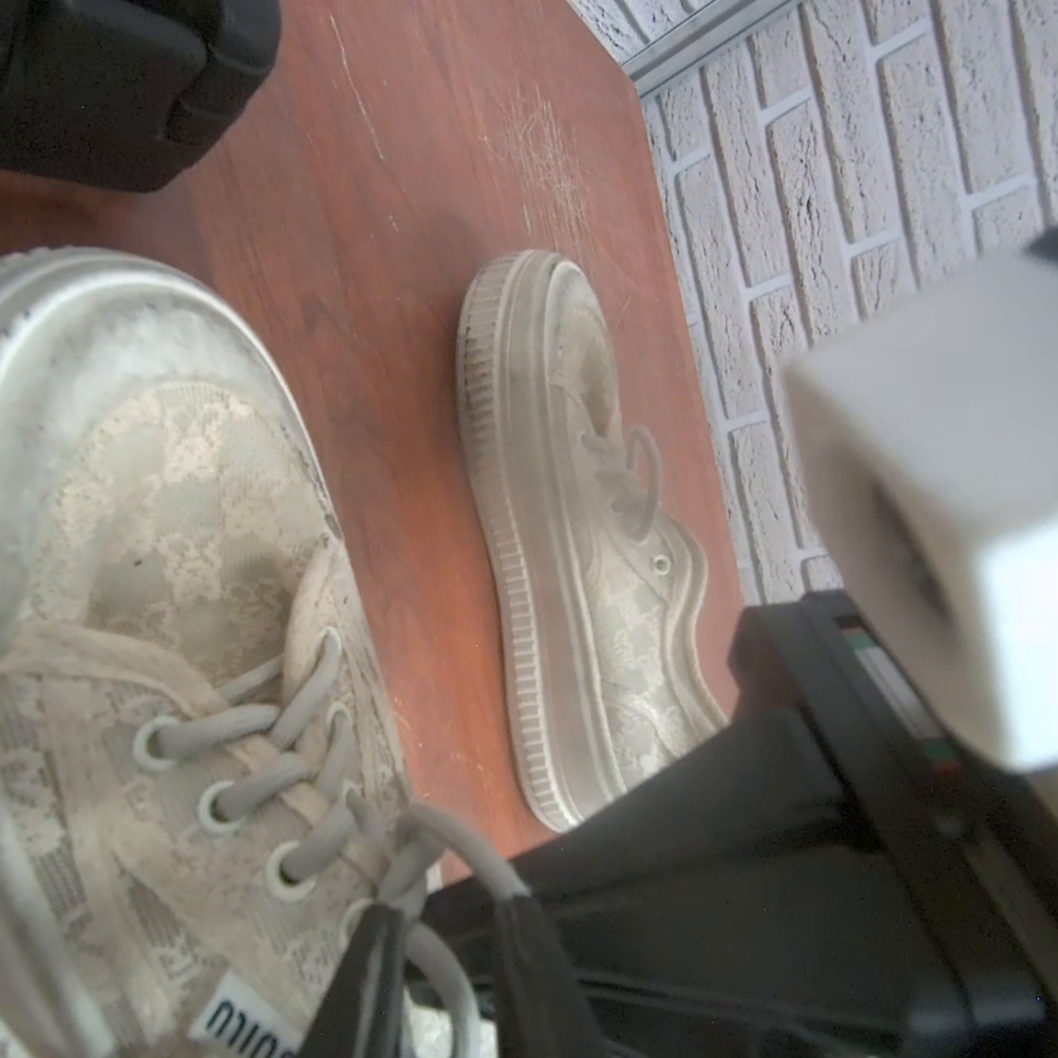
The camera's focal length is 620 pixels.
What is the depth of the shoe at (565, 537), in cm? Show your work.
Real size ≈ 8.0 cm
Endpoints: (490, 550), (673, 519)
Size in the image = sqrt((673 - 490)^2 + (550 - 519)^2) = 186 px
Depth = focal length * real size / size in the image = 620 * 8.0 / 186 = 26.7 cm
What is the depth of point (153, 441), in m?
0.11
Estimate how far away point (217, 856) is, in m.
0.11
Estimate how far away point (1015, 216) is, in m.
0.52
